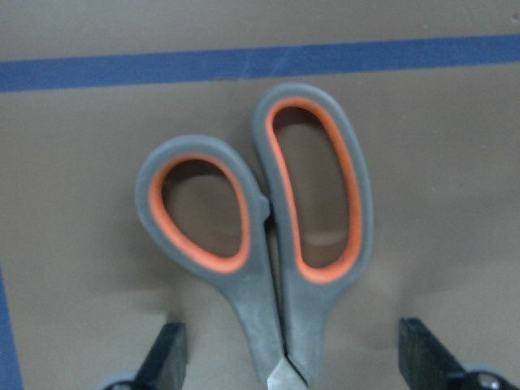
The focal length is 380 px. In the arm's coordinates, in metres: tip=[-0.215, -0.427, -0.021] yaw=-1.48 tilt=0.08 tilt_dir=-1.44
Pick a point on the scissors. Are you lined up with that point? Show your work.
Scissors: at (286, 353)
Where the gripper would land: (289, 332)
Error right in the image ≈ -0.005 m
Error up in the image ≈ 0.003 m
Image right, in the arm's axes = (cos(yaw), sin(yaw)) = (cos(-1.48), sin(-1.48)) = (0.091, -0.996)
Image up, in the arm's axes = (-sin(yaw), cos(yaw)) = (0.996, 0.091)
Move = error right · image right + error up · image up = -0.005 · (0.091, -0.996) + 0.003 · (0.996, 0.091) = (0.003, 0.005) m
New position = tip + move = (-0.215, -0.427) + (0.003, 0.005) = (-0.212, -0.422) m
Length of the move = √(0.003² + 0.005²) = 0.006 m
Lined up (within 0.02 m)? 0.006 < 0.02, so yes
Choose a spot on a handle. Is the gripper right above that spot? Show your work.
Handle: at (311, 288)
Where the gripper would land: (289, 332)
Error right in the image ≈ 0.005 m
Error up in the image ≈ 0.028 m
Image right, in the arm's axes = (cos(yaw), sin(yaw)) = (cos(-1.48), sin(-1.48)) = (0.091, -0.996)
Image up, in the arm's axes = (-sin(yaw), cos(yaw)) = (0.996, 0.091)
Move = error right · image right + error up · image up = 0.005 · (0.091, -0.996) + 0.028 · (0.996, 0.091) = (0.028, -0.002) m
New position = tip + move = (-0.215, -0.427) + (0.028, -0.002) = (-0.187, -0.429) m
Length of the move = √(0.028² + (-0.002)²) = 0.028 m
Lined up (within 0.02 m)? 0.028 ≥ 0.02, so no
